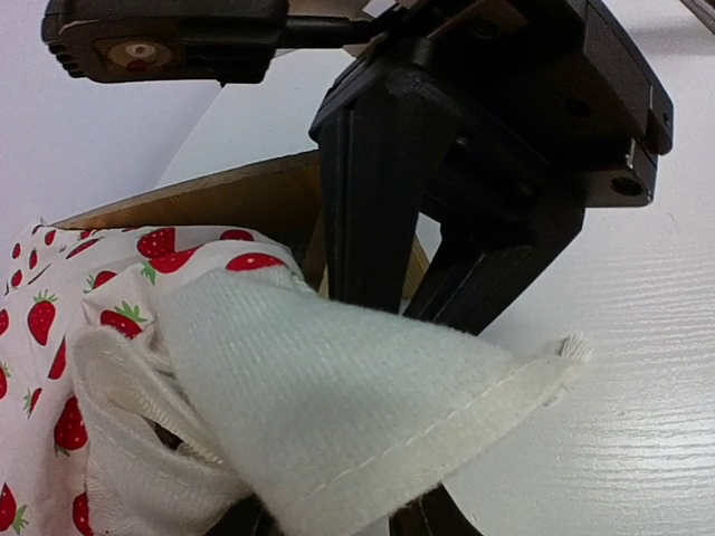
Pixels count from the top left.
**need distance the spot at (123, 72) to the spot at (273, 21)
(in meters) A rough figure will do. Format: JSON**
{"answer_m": 0.04}

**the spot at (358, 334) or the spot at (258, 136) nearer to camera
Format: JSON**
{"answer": "spot at (358, 334)"}

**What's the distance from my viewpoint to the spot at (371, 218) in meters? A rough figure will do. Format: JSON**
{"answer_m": 0.08}

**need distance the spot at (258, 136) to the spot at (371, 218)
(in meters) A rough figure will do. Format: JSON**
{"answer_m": 0.38}

